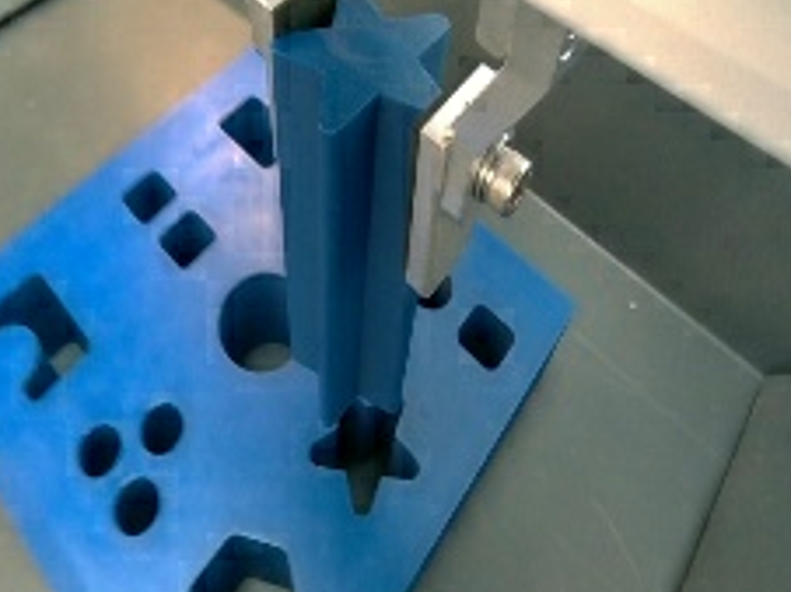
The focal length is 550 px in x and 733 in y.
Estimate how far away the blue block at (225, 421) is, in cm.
24.4
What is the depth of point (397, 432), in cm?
23.8
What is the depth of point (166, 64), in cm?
41.5
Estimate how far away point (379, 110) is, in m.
0.116
